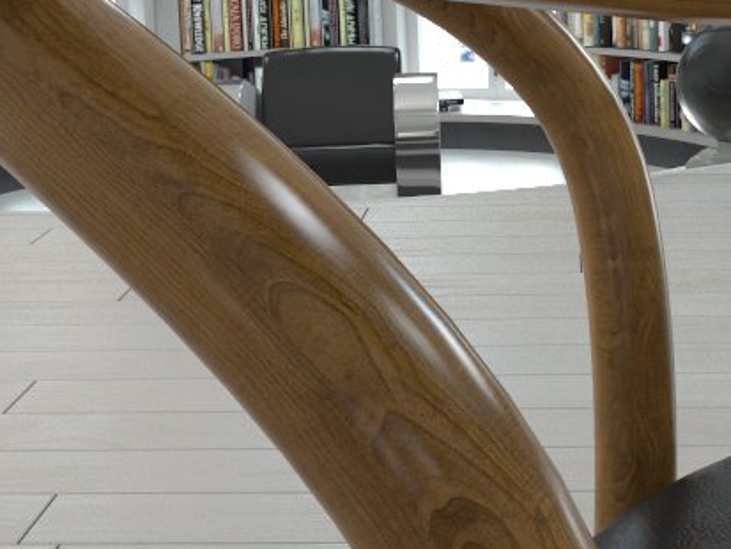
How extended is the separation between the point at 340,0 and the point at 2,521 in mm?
5933

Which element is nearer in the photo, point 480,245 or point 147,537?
point 147,537

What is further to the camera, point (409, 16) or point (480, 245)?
point (409, 16)

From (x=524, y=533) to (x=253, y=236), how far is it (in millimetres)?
55

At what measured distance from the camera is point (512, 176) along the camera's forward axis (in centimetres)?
685

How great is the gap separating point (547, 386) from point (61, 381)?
68cm

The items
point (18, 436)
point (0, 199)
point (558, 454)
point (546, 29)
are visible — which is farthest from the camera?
point (0, 199)

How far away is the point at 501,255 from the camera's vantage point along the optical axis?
109 inches

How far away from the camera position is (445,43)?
3012cm

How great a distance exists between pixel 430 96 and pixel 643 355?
4703mm

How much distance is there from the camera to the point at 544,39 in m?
0.57

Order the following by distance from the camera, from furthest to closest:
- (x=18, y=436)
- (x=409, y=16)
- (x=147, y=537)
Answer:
(x=409, y=16) → (x=18, y=436) → (x=147, y=537)

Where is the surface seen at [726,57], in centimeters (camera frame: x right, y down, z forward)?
(92, -55, 393)

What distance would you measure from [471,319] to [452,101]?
521 cm

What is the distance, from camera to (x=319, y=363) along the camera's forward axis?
22 cm

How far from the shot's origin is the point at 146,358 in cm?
232

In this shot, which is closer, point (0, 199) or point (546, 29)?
point (546, 29)

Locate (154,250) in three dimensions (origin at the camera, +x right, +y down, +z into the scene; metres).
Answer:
(-0.03, 0.00, 0.23)

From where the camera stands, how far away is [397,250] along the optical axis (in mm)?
2854

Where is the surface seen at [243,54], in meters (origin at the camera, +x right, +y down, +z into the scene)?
(-0.58, -1.05, 7.47)

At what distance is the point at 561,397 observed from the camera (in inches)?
81.3

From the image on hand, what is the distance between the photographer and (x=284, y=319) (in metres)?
0.22

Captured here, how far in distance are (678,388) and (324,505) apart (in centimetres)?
189
